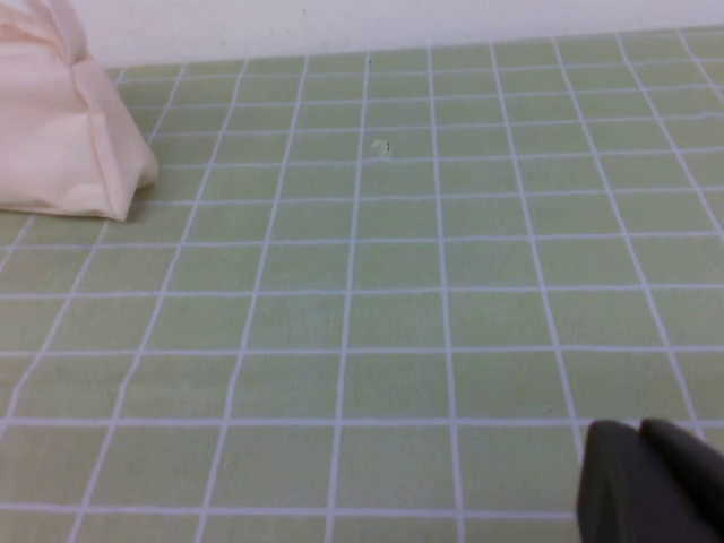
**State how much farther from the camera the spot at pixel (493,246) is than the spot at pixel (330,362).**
2.1in.

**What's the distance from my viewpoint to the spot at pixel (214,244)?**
15.3in.

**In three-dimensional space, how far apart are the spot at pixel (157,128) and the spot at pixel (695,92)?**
14.7in.

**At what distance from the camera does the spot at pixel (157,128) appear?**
19.0in.

